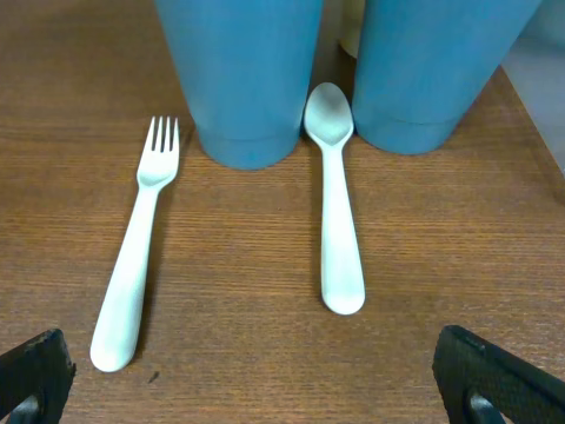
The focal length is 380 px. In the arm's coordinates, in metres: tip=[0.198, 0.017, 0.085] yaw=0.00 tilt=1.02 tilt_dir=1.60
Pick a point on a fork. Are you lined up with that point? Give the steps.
Fork: pixel (118, 325)
Where the gripper would land if lowered vertically: (262, 397)
Gap right in the image ≈ -0.071 m
Gap up in the image ≈ 0.030 m
Image right, in the arm's axes = (cos(yaw), sin(yaw)) = (cos(0.00), sin(0.00)) = (1.000, 0.000)
Image up, in the arm's axes = (-sin(yaw), cos(yaw)) = (0.000, 1.000)
Move = gap right × image right + gap up × image up = -0.071 × (1.000, 0.000) + 0.030 × (0.000, 1.000) = (-0.071, 0.030) m
New position = tip + move = (0.198, 0.017) + (-0.071, 0.030) = (0.127, 0.047) m
Length of the move = √((-0.071)² + 0.030²) = 0.077 m
Lined up (within 0.02 m)? 0.077 ≥ 0.02, so no
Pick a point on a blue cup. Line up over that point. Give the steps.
Blue cup: pixel (240, 41)
Where the gripper would land if lowered vertically: (262, 397)
Gap right in the image ≈ -0.007 m
Gap up in the image ≈ 0.131 m
Image right, in the arm's axes = (cos(yaw), sin(yaw)) = (cos(0.00), sin(0.00)) = (1.000, 0.000)
Image up, in the arm's axes = (-sin(yaw), cos(yaw)) = (0.000, 1.000)
Move = gap right × image right + gap up × image up = -0.007 × (1.000, 0.000) + 0.131 × (0.000, 1.000) = (-0.007, 0.131) m
New position = tip + move = (0.198, 0.017) + (-0.007, 0.131) = (0.191, 0.148) m
Length of the move = √((-0.007)² + 0.131²) = 0.131 m
Lined up before the move (within 0.02 m)? 0.131 ≥ 0.02, so no
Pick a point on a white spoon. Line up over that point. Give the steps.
White spoon: pixel (330, 127)
Where the gripper would land if lowered vertically: (262, 397)
Gap right in the image ≈ 0.045 m
Gap up in the image ≈ 0.162 m
Image right, in the arm's axes = (cos(yaw), sin(yaw)) = (cos(0.00), sin(0.00)) = (1.000, 0.000)
Image up, in the arm's axes = (-sin(yaw), cos(yaw)) = (0.000, 1.000)
Move = gap right × image right + gap up × image up = 0.045 × (1.000, 0.000) + 0.162 × (0.000, 1.000) = (0.045, 0.162) m
New position = tip + move = (0.198, 0.017) + (0.045, 0.162) = (0.243, 0.179) m
Length of the move = √(0.045² + 0.162²) = 0.168 m
Lined up before the move (within 0.02 m)? 0.168 ≥ 0.02, so no
